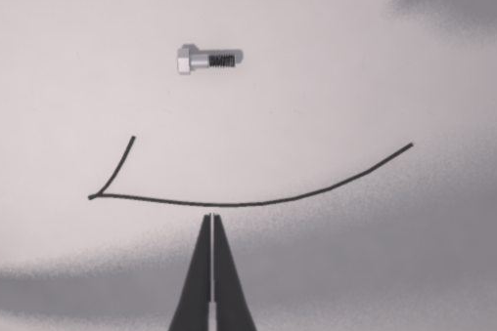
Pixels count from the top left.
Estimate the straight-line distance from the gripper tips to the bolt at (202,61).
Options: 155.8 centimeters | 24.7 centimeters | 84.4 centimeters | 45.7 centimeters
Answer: 24.7 centimeters
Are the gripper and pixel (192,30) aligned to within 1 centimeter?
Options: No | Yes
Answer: No
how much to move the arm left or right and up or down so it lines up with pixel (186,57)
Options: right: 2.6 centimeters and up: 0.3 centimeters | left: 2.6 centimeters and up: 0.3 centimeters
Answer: left: 2.6 centimeters and up: 0.3 centimeters
